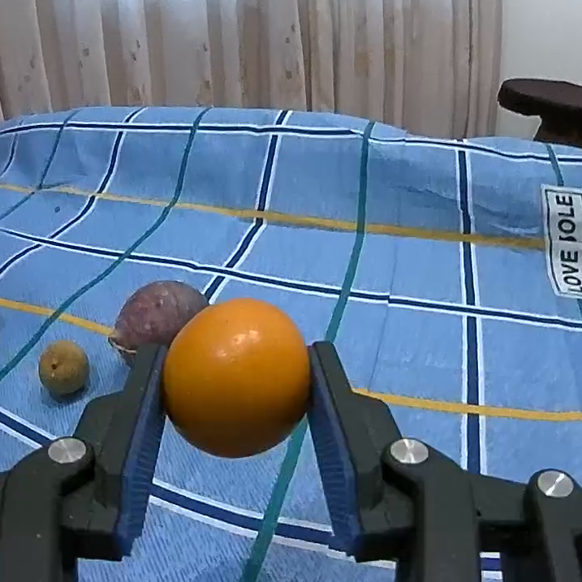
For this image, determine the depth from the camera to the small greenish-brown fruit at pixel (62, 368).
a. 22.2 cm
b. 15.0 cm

a

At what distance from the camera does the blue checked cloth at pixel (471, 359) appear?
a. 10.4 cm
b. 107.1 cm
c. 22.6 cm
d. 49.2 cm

c

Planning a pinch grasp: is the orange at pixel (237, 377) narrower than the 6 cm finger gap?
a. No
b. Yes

b

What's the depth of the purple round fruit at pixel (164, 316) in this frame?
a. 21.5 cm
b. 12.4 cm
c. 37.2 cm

a

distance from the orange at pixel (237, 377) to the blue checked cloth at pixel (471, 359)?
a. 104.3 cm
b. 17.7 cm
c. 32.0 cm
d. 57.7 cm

b

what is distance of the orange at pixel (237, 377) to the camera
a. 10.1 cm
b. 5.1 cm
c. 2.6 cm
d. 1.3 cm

a

